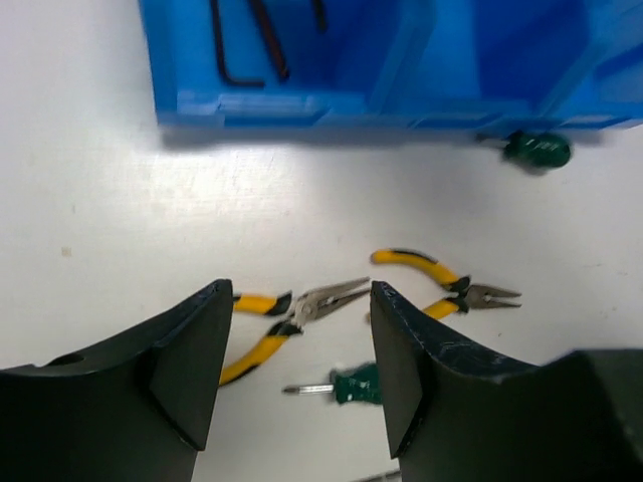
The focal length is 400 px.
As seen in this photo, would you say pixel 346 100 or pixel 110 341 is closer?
pixel 110 341

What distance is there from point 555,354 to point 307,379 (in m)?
0.27

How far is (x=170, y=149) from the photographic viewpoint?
0.952 ft

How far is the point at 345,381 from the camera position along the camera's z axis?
0.30m

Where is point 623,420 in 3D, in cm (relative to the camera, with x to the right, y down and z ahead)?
(2.5, 1.4, 3.1)

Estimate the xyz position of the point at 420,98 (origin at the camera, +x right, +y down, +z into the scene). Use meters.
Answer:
(0.079, -0.108, 0.290)

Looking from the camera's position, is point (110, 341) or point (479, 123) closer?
point (110, 341)

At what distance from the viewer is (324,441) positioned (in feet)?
1.05

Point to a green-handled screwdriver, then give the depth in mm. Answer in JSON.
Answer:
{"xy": [352, 384], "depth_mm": 304}

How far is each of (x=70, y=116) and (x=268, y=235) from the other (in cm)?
16.1

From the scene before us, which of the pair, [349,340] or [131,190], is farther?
[349,340]

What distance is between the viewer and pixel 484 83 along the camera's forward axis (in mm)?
365

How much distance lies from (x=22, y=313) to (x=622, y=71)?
56.6 centimetres

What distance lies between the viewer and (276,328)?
30.3cm

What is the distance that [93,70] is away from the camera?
0.28m

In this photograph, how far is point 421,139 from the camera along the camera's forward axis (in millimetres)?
357

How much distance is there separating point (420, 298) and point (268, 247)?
0.14m

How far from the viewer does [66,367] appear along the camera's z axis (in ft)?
0.22
